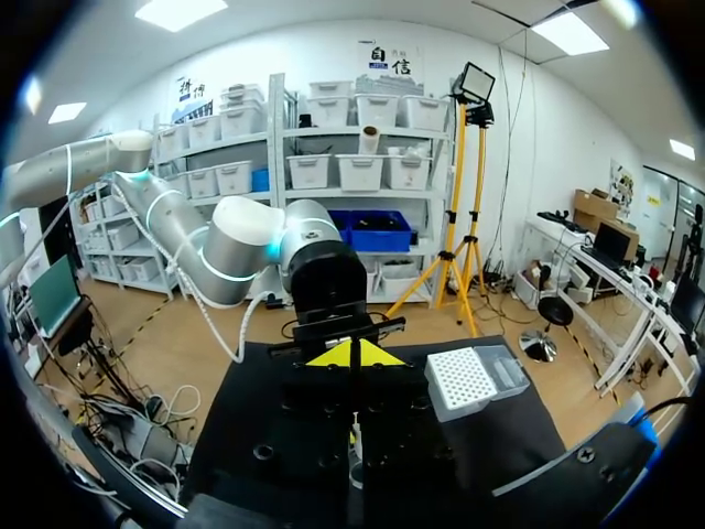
- What's the depth to the white tip box near (x=475, y=378) in feet?
- 1.1 ft
- Do you think the spot at pixel (x=204, y=346) or the spot at pixel (x=512, y=241) is closer to the camera?
- the spot at pixel (x=204, y=346)
- Okay, the spot at pixel (x=348, y=58) versus the spot at pixel (x=469, y=359): which one's closer to the camera?
- the spot at pixel (x=469, y=359)
- Tell me the distance from the viewpoint to the spot at pixel (x=438, y=306). Give it in feet.
- 6.2 ft
- Let me know the depth of the spot at pixel (x=494, y=219). Give it in feet.
- 6.7 ft
